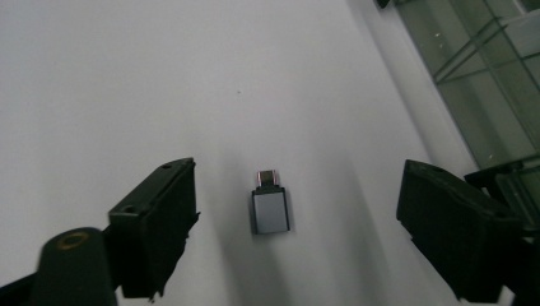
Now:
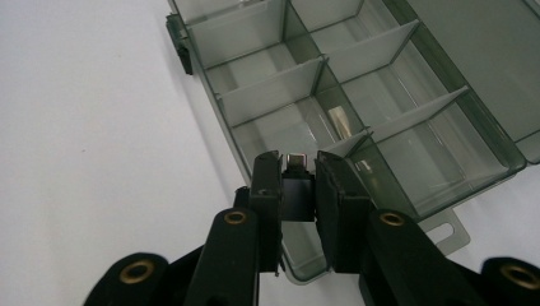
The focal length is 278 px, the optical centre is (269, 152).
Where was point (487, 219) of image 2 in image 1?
out of view
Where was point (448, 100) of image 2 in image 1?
out of view
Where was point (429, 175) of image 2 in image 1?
out of view
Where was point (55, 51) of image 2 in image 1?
out of view
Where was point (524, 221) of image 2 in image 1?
out of view
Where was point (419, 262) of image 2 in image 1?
on the gripper
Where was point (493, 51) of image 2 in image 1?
out of view
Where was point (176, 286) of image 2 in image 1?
on the gripper
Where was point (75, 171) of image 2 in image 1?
[229, 118]
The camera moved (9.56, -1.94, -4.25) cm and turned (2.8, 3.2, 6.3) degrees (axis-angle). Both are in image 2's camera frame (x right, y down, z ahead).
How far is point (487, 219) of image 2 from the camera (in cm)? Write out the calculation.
In image 1: out of view, so can't triangulate
Depth ≈ 16.8 cm
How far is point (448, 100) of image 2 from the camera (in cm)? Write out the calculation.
In image 1: out of view, so can't triangulate
Depth ≈ 15.4 cm
